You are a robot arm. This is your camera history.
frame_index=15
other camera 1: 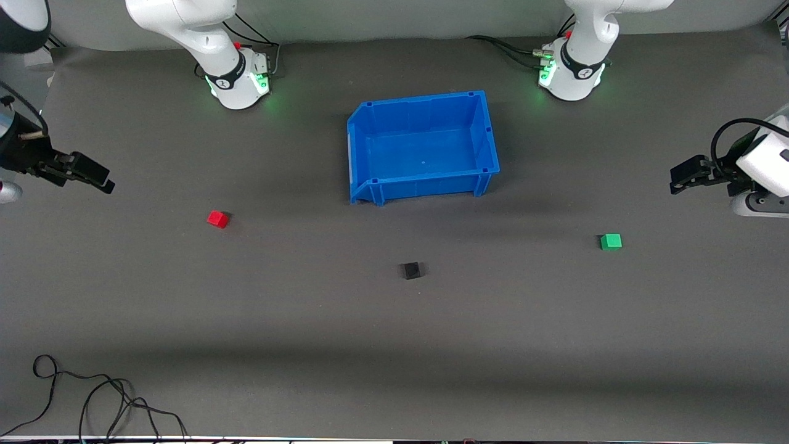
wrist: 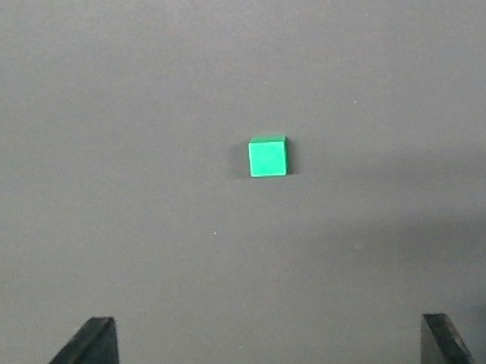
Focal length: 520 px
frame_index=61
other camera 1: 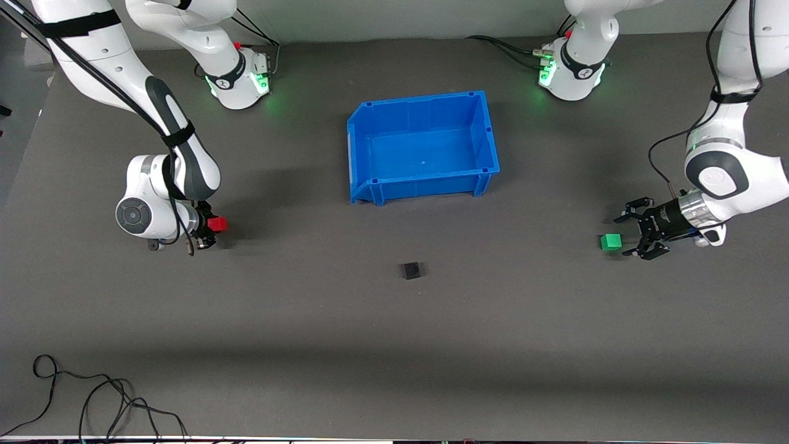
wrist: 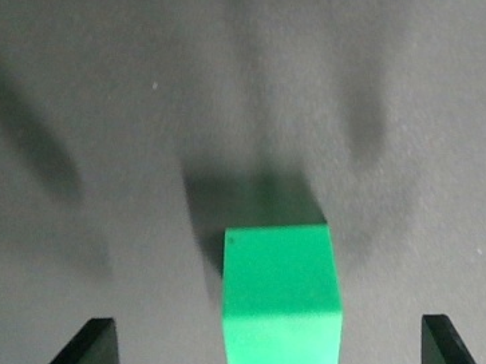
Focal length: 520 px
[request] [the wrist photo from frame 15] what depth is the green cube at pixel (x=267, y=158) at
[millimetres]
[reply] 532mm.
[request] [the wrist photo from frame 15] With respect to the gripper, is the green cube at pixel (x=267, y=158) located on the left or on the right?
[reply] Left.
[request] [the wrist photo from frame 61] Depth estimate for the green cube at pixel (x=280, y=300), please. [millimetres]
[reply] 151mm.
